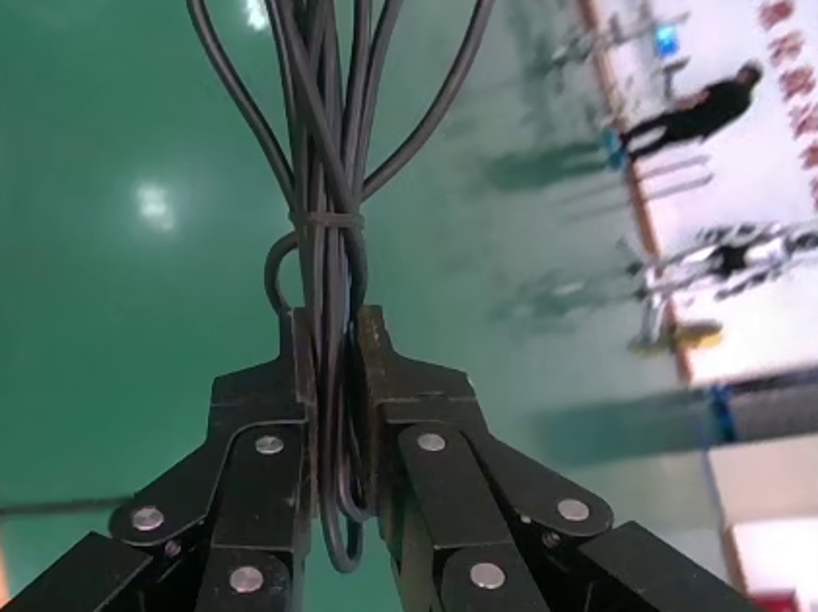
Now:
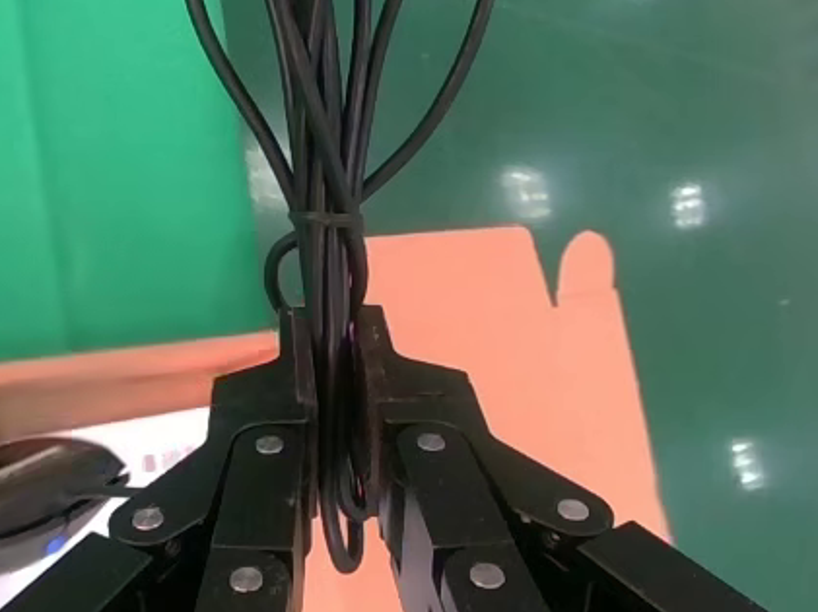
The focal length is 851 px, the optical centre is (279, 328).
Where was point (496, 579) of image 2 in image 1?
on the gripper
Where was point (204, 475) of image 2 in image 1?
on the gripper
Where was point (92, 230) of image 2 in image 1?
out of view
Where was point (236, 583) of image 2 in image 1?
on the gripper
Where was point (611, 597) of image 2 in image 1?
on the gripper
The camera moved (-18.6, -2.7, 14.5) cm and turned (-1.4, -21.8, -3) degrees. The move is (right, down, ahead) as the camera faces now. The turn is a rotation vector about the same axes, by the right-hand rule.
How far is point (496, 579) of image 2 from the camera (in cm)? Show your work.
In image 1: it moves with the camera, so can't triangulate
Depth ≈ 8.8 cm
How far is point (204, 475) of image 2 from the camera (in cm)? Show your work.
In image 1: it moves with the camera, so can't triangulate
Depth ≈ 11.2 cm
